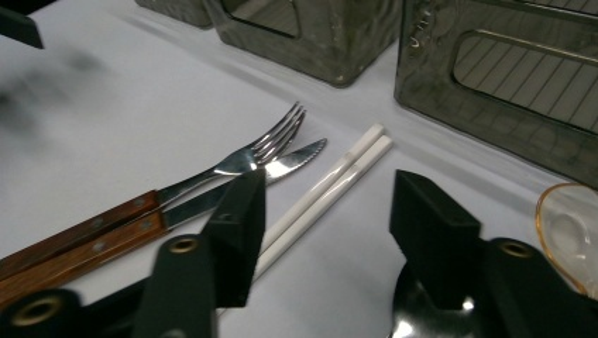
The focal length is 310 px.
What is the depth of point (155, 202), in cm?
18.2
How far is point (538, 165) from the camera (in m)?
0.158
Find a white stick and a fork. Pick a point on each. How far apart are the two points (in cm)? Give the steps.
White stick: pixel (374, 131), depth ≈ 18.7 cm
Fork: pixel (263, 151), depth ≈ 19.5 cm
Offset in the image plane ≈ 7.0 cm
Depth offset = 19.5 - 18.7 = 0.8 cm
Distance = √(offset in the image plane² + depth offset²) = √(7.0² + 0.8²) = 7.0 cm
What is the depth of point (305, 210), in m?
0.169
